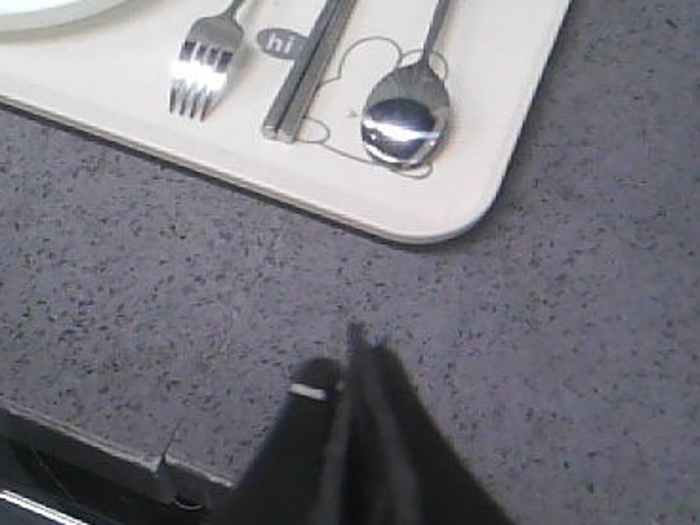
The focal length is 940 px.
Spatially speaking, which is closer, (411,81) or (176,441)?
(176,441)

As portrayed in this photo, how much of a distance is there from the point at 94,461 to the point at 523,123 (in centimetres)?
21.9

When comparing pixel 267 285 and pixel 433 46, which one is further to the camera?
pixel 433 46

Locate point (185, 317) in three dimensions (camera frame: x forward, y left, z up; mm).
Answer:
(352, 61, -20)

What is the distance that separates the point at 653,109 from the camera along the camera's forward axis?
1.336ft

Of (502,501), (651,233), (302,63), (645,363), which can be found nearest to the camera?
(502,501)

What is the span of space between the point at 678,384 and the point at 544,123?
0.12 m

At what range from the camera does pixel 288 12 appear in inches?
17.02

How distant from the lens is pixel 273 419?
33.4 centimetres

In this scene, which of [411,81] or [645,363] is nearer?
[645,363]

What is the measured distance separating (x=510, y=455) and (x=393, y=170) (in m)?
0.12

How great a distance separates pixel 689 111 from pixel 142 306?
246 mm

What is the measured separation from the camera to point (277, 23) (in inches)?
16.88

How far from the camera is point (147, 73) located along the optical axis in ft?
1.35

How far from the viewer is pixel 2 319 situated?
13.80 inches

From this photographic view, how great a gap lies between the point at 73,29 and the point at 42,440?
0.617 ft

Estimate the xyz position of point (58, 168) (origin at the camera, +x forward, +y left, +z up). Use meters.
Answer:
(0.386, 0.121, 0.039)

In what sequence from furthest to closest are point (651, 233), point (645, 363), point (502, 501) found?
point (651, 233)
point (645, 363)
point (502, 501)

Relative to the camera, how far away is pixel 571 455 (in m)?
0.33

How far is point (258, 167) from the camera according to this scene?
0.39 m

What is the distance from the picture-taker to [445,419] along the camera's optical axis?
335mm

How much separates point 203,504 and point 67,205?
0.427 ft

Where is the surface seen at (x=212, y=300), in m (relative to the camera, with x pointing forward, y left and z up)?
(0.357, 0.052, -0.014)
